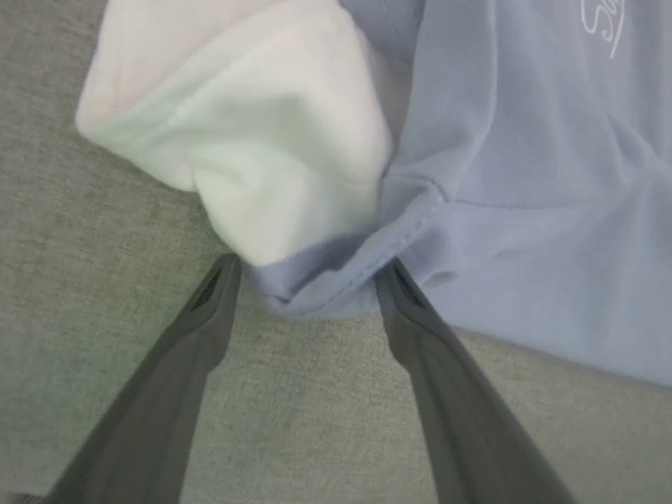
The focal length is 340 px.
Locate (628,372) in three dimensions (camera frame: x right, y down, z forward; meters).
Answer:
(0.151, 0.063, 0.190)

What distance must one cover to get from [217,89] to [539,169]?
0.406 feet

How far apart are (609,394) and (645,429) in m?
0.045

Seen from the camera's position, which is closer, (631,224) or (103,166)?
(103,166)

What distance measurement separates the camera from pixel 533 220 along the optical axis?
14.2cm

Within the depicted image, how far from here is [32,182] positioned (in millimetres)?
85

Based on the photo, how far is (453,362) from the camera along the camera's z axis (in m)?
0.073

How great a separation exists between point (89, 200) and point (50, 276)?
0.025 metres

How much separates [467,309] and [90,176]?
5.58 inches

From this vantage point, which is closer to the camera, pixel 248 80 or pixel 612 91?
pixel 248 80

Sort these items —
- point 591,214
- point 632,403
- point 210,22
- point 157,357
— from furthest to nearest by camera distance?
point 632,403 → point 591,214 → point 210,22 → point 157,357

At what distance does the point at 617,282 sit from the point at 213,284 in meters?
0.191

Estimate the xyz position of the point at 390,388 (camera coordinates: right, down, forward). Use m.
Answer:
(0.021, 0.053, 0.138)

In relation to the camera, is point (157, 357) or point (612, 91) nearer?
point (157, 357)

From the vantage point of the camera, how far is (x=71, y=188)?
8.9 cm

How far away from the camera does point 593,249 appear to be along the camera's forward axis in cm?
17.0

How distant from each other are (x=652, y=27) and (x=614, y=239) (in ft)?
0.379

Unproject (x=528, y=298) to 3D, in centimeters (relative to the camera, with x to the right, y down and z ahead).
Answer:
(8.3, 2.0, 15.7)

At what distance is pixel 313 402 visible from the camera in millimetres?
127

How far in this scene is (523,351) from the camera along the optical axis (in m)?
0.164

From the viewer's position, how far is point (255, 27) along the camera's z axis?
0.084 m

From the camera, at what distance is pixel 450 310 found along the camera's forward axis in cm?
14.0

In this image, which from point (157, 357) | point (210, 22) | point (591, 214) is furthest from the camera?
point (591, 214)
